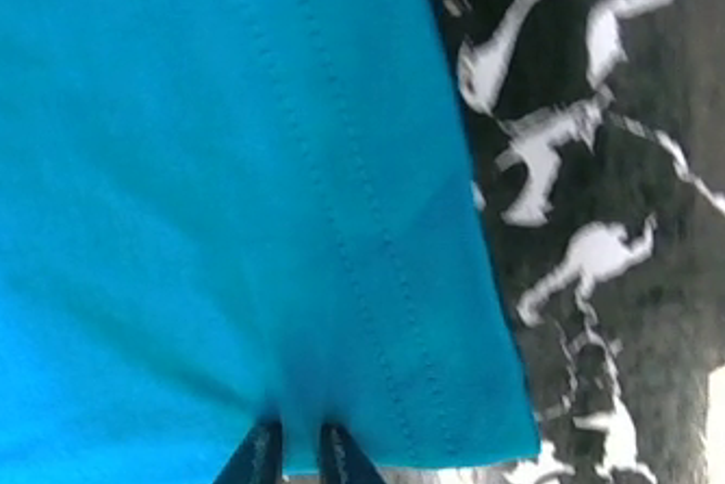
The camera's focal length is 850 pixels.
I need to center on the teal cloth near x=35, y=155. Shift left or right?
left
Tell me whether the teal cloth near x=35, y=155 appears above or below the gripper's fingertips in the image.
above
